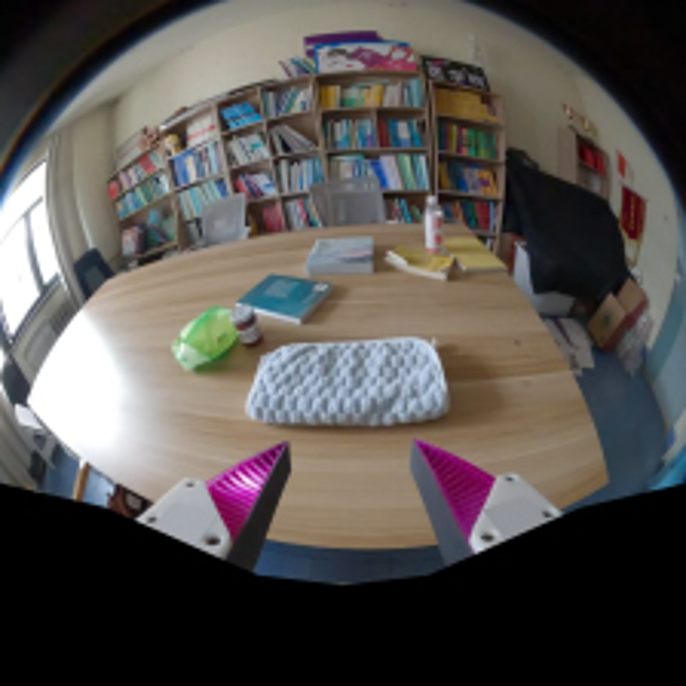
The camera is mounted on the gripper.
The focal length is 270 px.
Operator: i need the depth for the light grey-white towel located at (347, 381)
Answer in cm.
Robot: 46.5 centimeters
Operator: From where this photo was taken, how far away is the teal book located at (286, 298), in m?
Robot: 0.716 meters
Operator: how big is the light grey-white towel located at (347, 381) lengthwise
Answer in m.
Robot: 0.342 meters
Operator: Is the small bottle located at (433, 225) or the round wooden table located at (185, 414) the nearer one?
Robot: the round wooden table
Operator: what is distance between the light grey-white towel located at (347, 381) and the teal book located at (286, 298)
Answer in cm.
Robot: 35.4 centimeters
